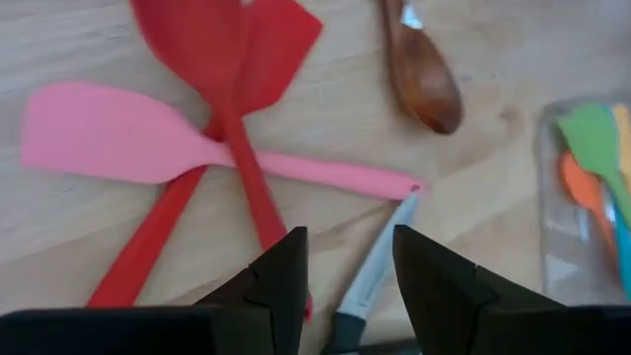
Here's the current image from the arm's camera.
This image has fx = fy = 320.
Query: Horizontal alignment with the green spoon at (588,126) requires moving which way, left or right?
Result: right
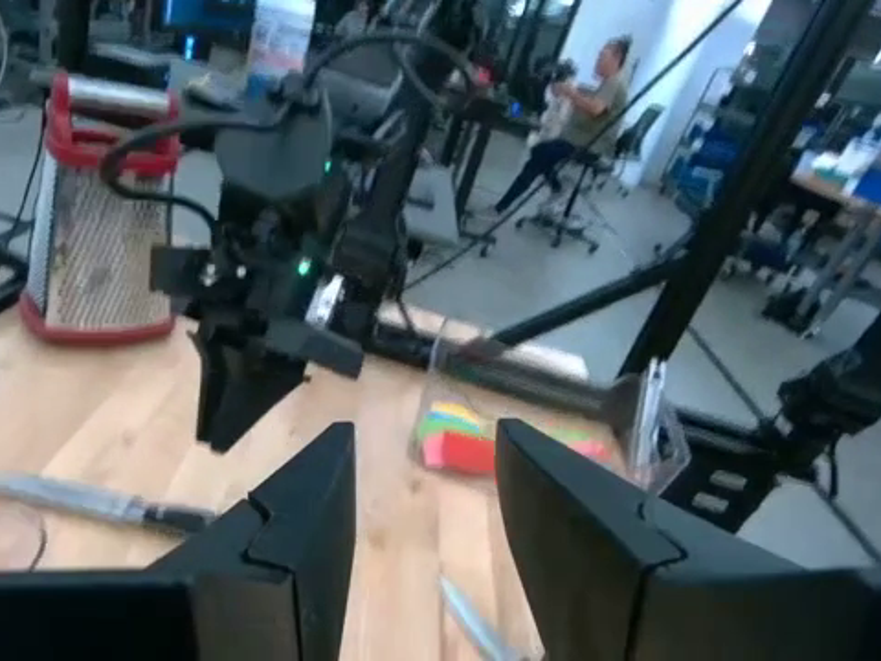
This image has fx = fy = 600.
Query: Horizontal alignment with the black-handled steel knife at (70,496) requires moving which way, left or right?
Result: left
